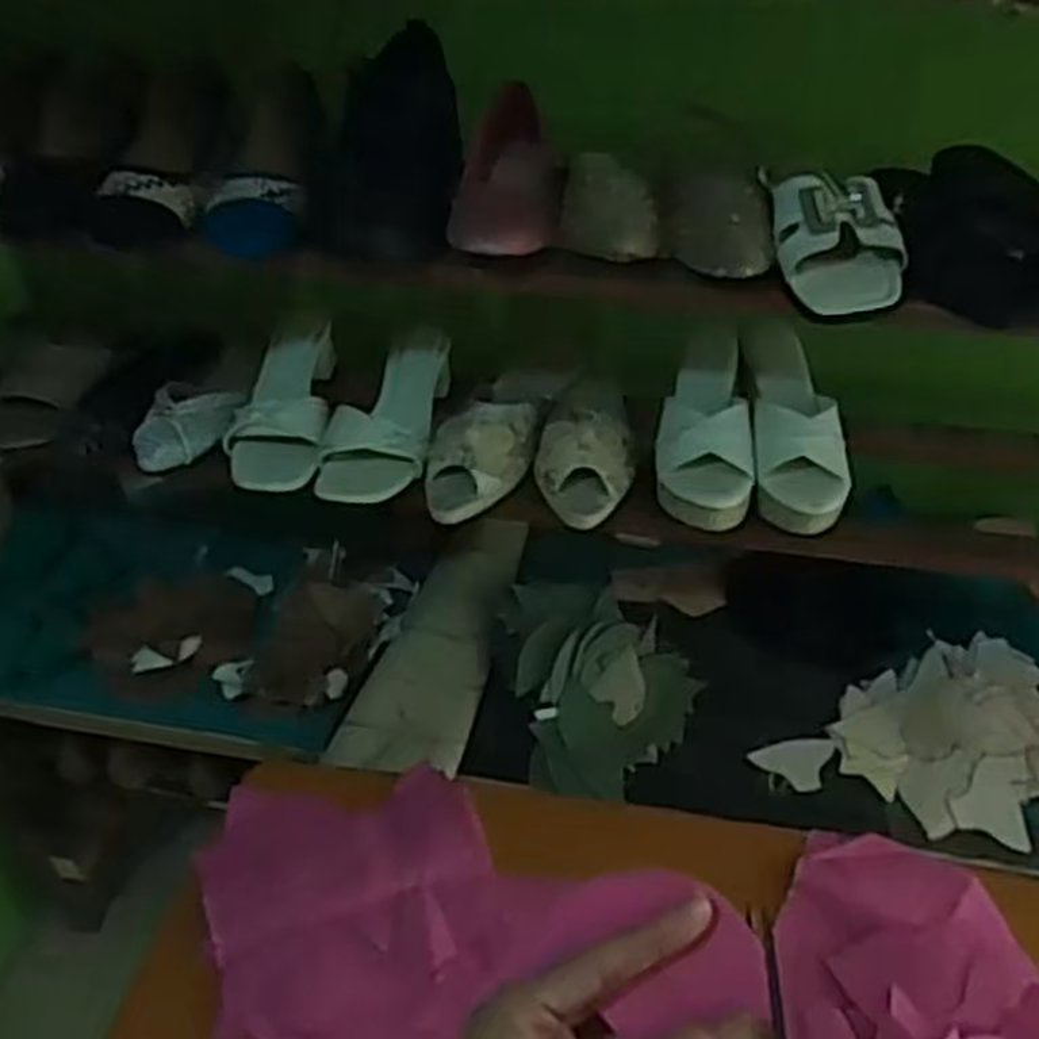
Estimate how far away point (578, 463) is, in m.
0.965
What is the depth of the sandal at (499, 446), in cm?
101.0
